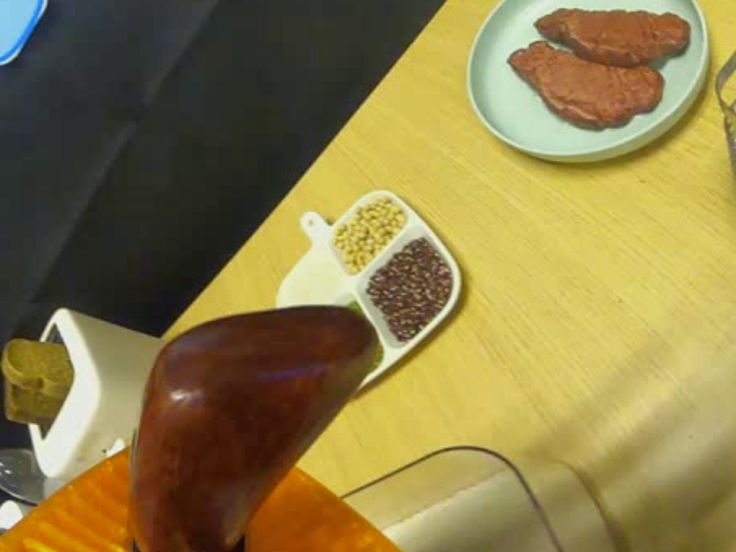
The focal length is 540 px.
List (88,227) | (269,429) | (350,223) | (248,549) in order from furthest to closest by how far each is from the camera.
(88,227) > (350,223) > (248,549) > (269,429)

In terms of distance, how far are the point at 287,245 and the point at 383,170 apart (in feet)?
0.44

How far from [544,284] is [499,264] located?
43 millimetres

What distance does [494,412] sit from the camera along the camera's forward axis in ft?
1.05

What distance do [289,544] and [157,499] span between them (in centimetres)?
3.4

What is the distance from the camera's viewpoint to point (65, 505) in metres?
0.09

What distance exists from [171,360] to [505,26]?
0.45 metres

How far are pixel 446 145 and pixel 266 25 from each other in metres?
0.27

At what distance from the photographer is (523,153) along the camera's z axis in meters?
0.39

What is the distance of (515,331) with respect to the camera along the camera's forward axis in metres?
0.34

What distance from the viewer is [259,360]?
69 millimetres

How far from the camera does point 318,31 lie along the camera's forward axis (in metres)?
0.55

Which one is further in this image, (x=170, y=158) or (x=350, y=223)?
(x=170, y=158)

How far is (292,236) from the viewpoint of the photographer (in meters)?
0.54

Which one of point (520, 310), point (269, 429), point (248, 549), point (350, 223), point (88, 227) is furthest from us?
point (88, 227)

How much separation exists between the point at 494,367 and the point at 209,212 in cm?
42.4

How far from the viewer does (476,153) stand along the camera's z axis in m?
0.42

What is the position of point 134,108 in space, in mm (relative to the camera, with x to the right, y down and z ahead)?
(-251, -213, 514)

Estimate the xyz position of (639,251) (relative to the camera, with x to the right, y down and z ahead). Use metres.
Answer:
(0.176, -0.011, 0.302)

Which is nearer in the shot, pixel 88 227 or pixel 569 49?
pixel 569 49

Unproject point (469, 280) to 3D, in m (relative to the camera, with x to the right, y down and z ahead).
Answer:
(0.075, 0.005, 0.382)

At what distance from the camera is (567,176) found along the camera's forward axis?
35.8 cm

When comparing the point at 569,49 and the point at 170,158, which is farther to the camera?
the point at 170,158
